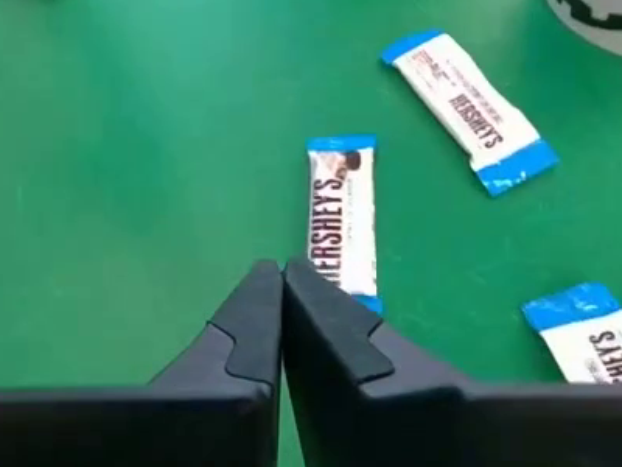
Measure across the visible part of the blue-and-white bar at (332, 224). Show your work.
Real size ≈ 2.9 cm
Endpoints: (309, 225), (374, 223)
Size in the image = sqrt((374 - 309)^2 + (225 - 223)^2) = 65 px
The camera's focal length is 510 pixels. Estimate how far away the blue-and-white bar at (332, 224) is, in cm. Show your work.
Depth = focal length * real size / size in the image = 510 * 2.9 / 65 = 22.8 cm
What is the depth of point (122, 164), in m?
0.281
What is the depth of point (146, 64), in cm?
30.6
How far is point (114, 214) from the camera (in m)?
0.269
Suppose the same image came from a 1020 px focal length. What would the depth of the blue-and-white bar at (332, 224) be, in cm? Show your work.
Depth = focal length * real size / size in the image = 1020 * 2.9 / 65 = 45.5 cm
